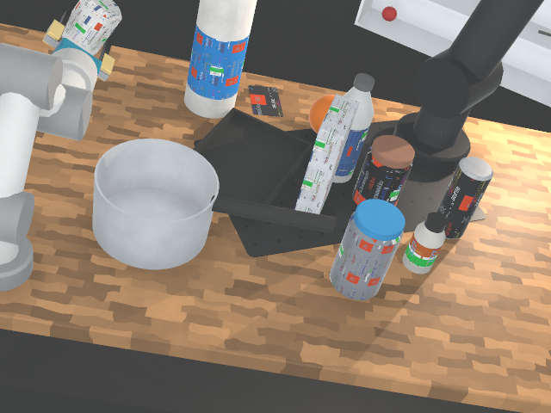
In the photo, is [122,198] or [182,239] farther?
[122,198]

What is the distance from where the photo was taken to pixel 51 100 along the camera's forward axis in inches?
39.54

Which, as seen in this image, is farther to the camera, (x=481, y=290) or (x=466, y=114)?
(x=466, y=114)

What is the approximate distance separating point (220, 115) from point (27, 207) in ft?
1.57

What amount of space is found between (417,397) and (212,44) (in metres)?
1.20

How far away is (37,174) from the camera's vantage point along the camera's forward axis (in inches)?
48.15

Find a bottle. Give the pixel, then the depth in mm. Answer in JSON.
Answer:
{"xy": [425, 243], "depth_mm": 1195}

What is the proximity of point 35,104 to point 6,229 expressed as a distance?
0.503ft

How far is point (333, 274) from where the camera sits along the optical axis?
3.832 feet

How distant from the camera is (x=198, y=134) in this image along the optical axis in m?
1.37

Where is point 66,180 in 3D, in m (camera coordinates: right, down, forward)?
(-0.310, -0.039, 1.226)

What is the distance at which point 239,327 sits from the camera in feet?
3.59

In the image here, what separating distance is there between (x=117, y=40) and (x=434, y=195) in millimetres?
1932

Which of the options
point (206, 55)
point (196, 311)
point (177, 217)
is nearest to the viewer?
point (196, 311)

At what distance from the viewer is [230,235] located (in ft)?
3.98

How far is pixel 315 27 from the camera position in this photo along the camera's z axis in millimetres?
3375

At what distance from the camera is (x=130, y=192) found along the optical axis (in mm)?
1230

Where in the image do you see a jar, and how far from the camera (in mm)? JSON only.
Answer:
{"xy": [367, 249], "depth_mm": 1096}

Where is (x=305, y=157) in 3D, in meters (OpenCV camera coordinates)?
(0.049, -0.082, 1.366)
